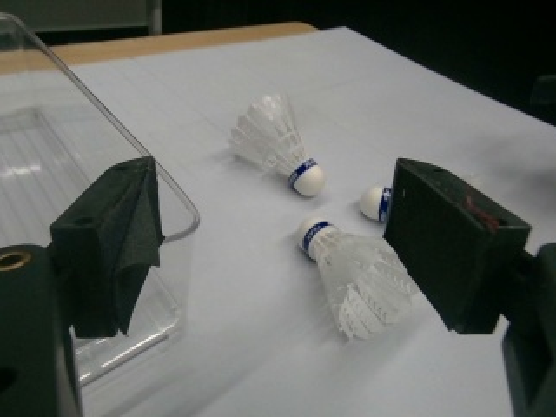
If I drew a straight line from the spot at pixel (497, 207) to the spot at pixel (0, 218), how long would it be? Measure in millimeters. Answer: about 259 millimeters
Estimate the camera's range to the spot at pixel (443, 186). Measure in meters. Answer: about 0.094 meters
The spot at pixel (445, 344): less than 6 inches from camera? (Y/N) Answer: N
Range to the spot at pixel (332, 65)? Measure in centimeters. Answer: about 53.2 centimeters
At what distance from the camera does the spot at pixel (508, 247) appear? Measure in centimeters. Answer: about 7.7 centimeters
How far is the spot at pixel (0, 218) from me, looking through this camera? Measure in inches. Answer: about 8.7 inches
